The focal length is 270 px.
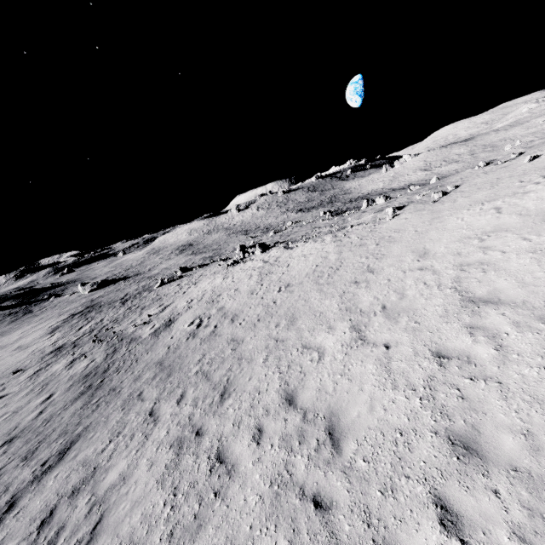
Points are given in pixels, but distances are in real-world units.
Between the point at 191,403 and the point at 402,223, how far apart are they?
1407 cm

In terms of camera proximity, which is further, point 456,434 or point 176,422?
point 176,422

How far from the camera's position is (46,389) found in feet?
51.0

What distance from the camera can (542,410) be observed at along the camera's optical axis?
4543mm

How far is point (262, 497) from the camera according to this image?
5.35 m

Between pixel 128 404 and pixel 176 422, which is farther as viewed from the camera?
pixel 128 404

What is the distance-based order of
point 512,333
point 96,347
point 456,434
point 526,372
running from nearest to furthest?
point 456,434, point 526,372, point 512,333, point 96,347

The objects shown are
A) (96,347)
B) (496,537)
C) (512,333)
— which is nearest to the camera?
(496,537)

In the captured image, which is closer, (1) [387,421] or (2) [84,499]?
(1) [387,421]

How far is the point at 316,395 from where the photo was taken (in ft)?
23.5

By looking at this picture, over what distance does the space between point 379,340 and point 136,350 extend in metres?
14.1

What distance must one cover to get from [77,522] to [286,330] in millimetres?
7785

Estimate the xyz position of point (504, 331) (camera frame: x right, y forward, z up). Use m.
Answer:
(5.26, 6.18, -1.34)

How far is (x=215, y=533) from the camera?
511 centimetres

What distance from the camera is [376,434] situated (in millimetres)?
5508

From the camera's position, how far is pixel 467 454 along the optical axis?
4512mm

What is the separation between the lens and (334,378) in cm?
743

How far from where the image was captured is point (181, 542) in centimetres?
519

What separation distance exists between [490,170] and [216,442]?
1914 cm

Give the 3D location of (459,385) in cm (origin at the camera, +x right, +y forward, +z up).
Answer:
(385, 562, -233)

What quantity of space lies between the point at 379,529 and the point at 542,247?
28.3 feet

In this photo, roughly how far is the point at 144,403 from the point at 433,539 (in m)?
9.77

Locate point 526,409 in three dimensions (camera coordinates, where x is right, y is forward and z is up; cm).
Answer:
(437, 468, -235)
